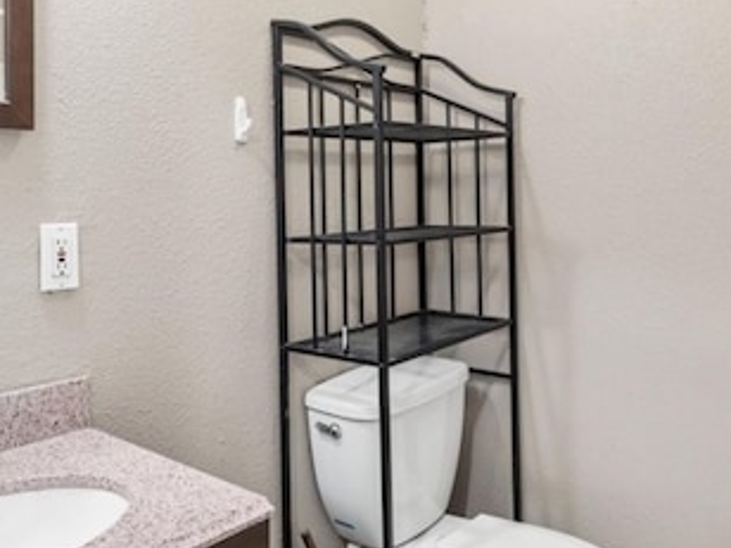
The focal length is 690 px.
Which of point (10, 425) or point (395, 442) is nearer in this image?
point (10, 425)

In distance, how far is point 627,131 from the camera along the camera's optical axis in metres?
1.78

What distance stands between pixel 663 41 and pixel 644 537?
1.23 meters

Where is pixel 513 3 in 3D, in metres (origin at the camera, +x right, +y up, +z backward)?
(0.41, 0.76, -1.89)

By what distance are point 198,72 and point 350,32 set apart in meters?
0.55

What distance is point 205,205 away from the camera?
1448 millimetres

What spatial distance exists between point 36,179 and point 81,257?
164 mm

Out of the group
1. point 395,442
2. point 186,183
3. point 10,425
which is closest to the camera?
point 10,425

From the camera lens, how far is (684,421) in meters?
1.79

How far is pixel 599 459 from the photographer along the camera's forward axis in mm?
1921

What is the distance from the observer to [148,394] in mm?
1372

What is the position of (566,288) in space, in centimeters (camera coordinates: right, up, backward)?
(53, -3, -192)

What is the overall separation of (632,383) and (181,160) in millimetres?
1246

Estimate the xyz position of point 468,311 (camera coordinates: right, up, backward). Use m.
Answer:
(0.29, -0.10, -2.08)

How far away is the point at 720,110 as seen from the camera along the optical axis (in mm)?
1658

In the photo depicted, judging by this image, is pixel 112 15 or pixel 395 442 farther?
pixel 395 442

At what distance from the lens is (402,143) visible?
6.66 feet

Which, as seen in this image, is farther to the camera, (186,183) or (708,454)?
(708,454)

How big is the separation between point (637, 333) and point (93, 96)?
55.3 inches

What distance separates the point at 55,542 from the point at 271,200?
2.76 feet

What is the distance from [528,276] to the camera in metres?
1.98

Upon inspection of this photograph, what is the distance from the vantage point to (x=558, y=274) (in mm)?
1925

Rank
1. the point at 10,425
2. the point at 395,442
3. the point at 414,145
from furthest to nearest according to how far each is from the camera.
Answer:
the point at 414,145 → the point at 395,442 → the point at 10,425
